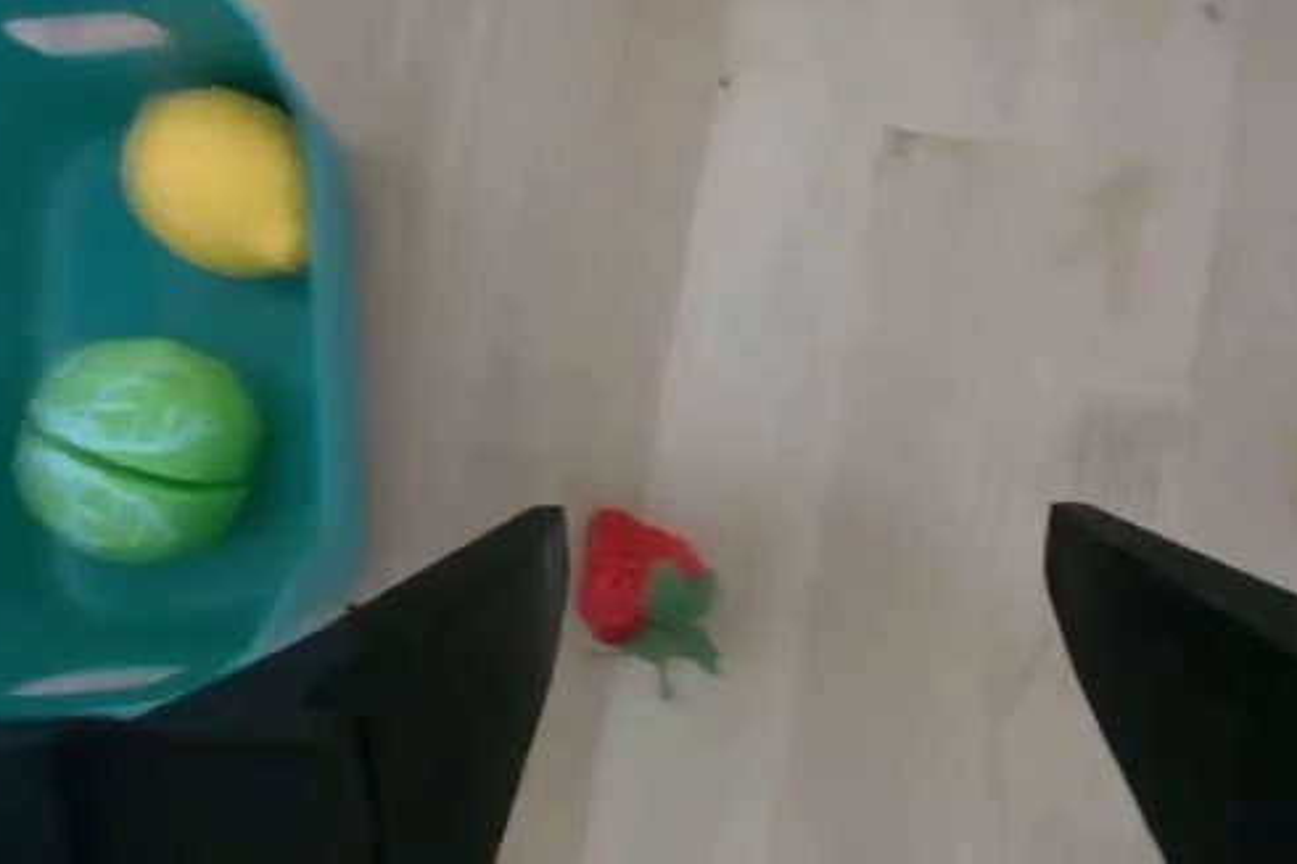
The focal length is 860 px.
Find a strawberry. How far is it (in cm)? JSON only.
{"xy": [645, 585], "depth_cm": 20.0}
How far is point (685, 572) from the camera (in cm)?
20.5
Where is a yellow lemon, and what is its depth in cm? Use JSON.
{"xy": [210, 167], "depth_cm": 19.5}
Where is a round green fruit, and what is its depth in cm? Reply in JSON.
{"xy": [141, 437], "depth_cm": 18.7}
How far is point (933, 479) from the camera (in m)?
0.229
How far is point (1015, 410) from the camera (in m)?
0.230
